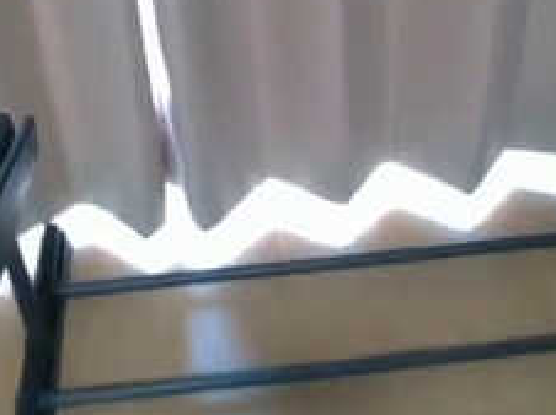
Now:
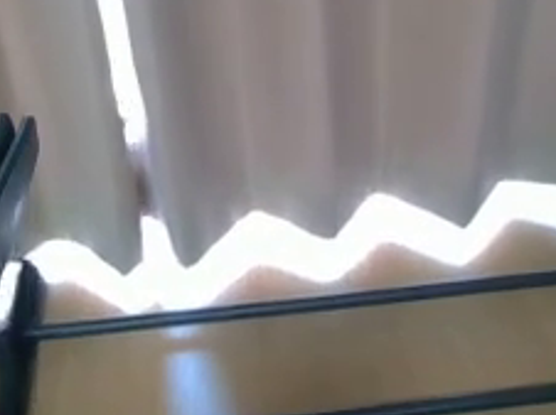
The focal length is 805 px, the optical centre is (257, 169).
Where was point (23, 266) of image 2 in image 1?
[49, 229]
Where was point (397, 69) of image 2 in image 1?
[406, 40]
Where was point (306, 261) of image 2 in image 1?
[319, 225]
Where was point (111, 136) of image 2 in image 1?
[140, 108]
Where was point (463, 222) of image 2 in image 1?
[469, 189]
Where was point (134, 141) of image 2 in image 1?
[161, 112]
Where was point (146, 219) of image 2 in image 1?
[169, 186]
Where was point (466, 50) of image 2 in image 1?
[472, 20]
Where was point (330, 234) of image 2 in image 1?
[343, 200]
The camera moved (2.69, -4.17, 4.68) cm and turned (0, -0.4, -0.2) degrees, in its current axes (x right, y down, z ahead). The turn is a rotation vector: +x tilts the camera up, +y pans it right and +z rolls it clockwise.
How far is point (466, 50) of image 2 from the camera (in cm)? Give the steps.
In image 1: (472, 20)
Lens distortion: small
Without the rotation = (472, 20) rotated by (0, 0.4, 0.2) degrees = (479, 20)
Disparity in y = 20 − 50 = -30 px
Pixels from centre = 20 − 169 = -149 px
Depth = (focal length × move down − pixels from centre × move ahead) / disparity = (805 × (-4.17) − (-149) × 4.68) / (-30) = (-3356.85 − (-697.32)) / (-30) = -2659.53 / (-30) = 88.7 cm
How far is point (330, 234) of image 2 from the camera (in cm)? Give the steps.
In image 1: (343, 200)
Lens distortion: small
Without the rotation = (343, 200) rotated by (0, 0.4, 0.2) degrees = (349, 200)
Disparity in y = 200 − 234 = -34 px
Pixels from centre = 200 − 169 = 31 px
Depth = (focal length × move down − pixels from centre × move ahead) / disparity = (805 × (-4.17) − 31 × 4.68) / (-34) = (-3356.85 − 145.08) / (-34) = -3501.93 / (-34) = 103.0 cm
